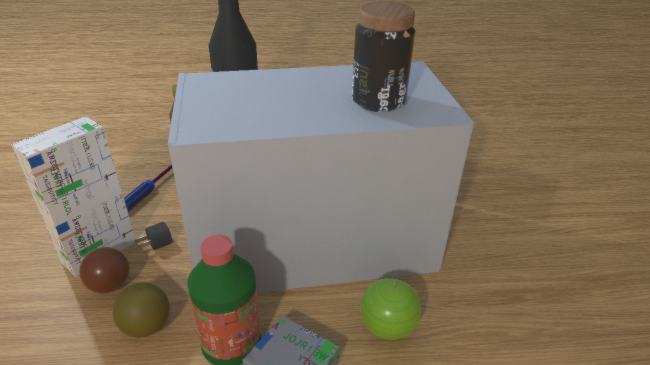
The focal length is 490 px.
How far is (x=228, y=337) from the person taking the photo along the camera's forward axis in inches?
19.77

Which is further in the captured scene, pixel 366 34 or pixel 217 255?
pixel 366 34

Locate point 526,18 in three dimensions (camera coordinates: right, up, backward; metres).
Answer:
(0.623, 0.507, -1.533)

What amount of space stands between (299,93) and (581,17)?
1348 millimetres

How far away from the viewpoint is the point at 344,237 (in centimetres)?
58.8

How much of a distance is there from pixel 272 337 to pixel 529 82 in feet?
2.978

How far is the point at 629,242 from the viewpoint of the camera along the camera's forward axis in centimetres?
70.8

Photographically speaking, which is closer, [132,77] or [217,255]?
[217,255]

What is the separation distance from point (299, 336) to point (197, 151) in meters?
0.226

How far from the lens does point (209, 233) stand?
550 mm

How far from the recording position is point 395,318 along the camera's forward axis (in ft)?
1.732

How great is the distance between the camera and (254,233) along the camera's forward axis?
0.561m

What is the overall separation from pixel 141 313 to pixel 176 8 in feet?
4.109

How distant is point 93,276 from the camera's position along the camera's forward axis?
57.8 cm

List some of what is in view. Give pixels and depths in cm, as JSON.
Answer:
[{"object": "box", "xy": [291, 362], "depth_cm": 50.7}, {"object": "jar", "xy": [382, 55], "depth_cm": 49.8}, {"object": "bottle", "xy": [224, 303], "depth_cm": 47.2}]

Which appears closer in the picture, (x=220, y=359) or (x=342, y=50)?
(x=220, y=359)

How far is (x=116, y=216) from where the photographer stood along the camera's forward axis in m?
0.645

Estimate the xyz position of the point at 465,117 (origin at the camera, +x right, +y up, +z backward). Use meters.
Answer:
(0.152, 0.070, -0.535)
